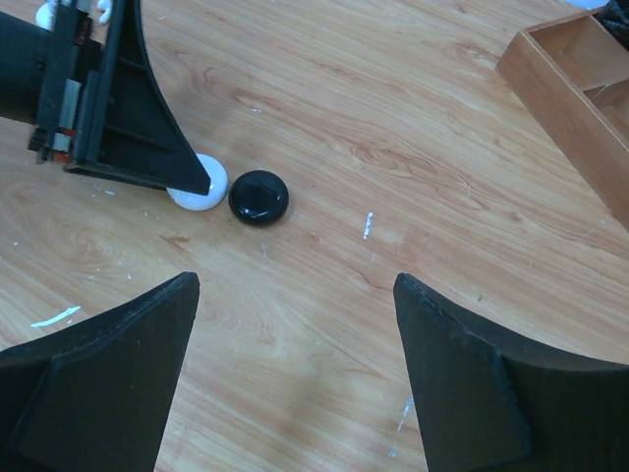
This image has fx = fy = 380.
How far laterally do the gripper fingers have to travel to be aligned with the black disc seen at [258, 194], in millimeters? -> 36 millimeters to the left
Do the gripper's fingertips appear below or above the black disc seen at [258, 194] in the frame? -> below
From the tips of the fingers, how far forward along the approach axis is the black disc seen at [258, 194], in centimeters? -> 14.2 centimeters
